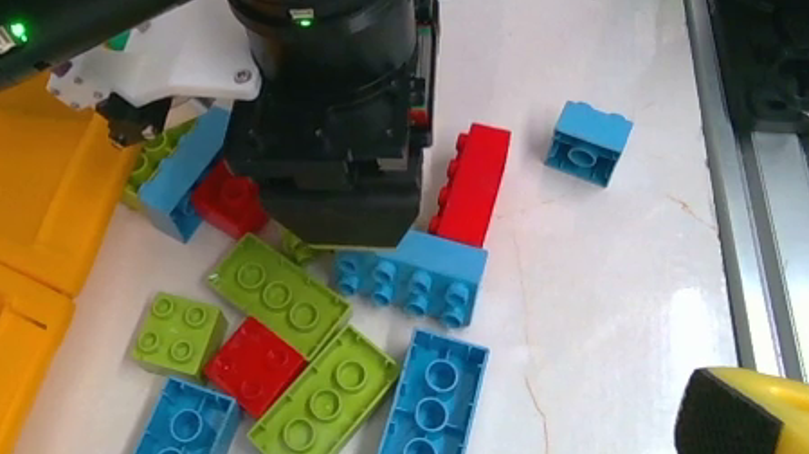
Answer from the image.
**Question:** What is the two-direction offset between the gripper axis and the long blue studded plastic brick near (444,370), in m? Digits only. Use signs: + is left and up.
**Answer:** [-0.052, -0.138]

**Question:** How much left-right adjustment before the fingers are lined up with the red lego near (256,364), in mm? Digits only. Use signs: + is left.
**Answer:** 26

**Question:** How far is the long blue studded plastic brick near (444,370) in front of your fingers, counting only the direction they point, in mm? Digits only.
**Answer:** 153

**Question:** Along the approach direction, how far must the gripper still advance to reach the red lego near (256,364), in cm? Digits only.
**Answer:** 16.1

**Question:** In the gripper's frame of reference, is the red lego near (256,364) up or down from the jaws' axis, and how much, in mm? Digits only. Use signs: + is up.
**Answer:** -143

